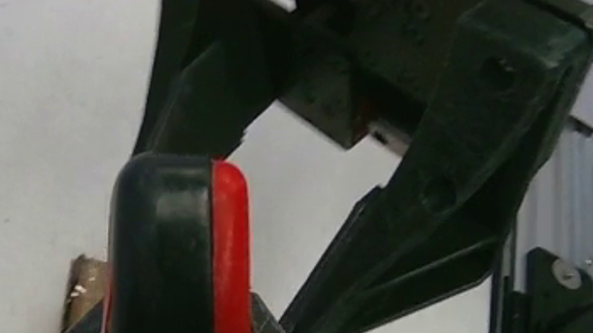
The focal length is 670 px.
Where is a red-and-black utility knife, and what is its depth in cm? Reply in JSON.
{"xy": [176, 306], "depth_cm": 9.3}
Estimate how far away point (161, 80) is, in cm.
21.2
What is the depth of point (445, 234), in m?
0.178
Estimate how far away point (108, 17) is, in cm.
54.2
